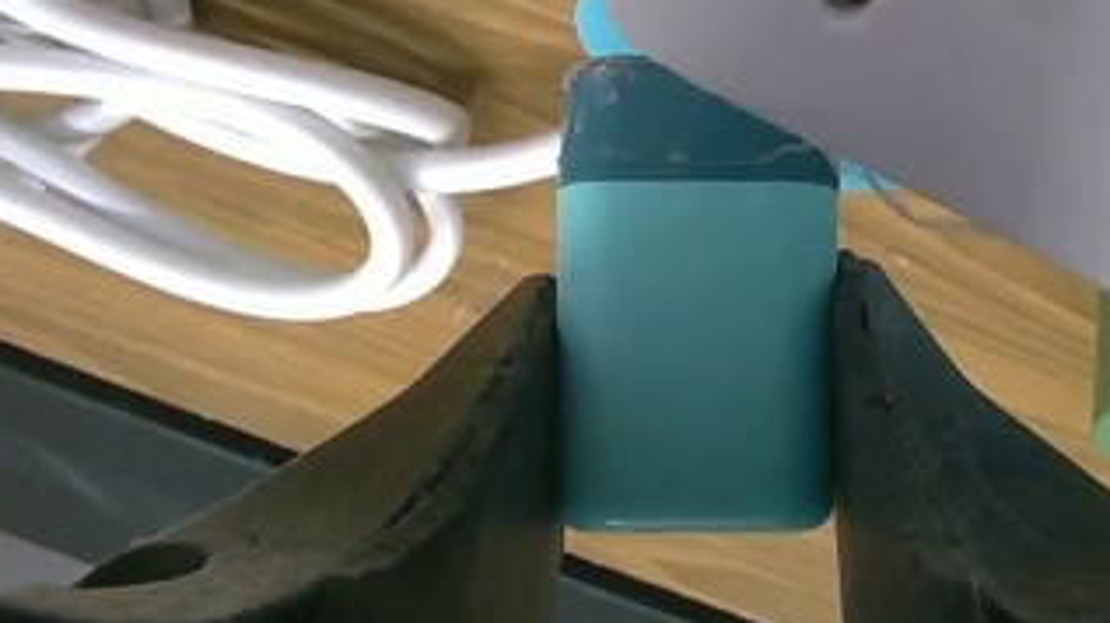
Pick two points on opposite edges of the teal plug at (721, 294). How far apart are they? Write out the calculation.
Real size: about 2.5 cm
Endpoints: (558, 294), (828, 294)
Size in pixels = 828 - 558 = 270 px
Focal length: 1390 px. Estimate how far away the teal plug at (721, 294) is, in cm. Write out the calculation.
Distance from the camera = focal length * real size / size in pixels = 1390 * 2.5 / 270 = 12.9 cm
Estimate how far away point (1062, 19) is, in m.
0.08
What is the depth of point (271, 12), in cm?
23.3
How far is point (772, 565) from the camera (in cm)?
34.6
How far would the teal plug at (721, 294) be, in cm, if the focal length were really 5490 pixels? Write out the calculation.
Distance from the camera = focal length * real size / size in pixels = 5490 * 2.5 / 270 = 50.8 cm
